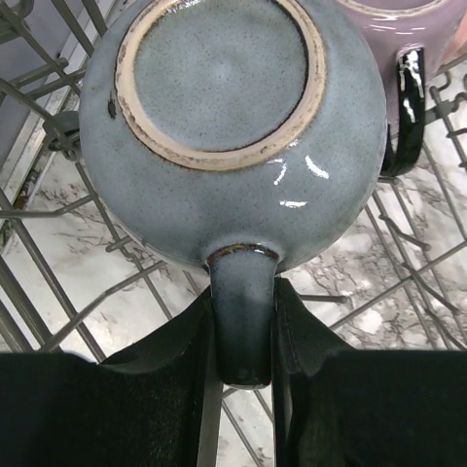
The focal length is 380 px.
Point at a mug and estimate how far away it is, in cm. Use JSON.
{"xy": [233, 114], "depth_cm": 9.9}
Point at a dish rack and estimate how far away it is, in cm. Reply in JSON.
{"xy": [456, 260], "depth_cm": 35.6}
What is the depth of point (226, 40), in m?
0.100
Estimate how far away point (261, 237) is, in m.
0.107
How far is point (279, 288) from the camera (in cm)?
12.7
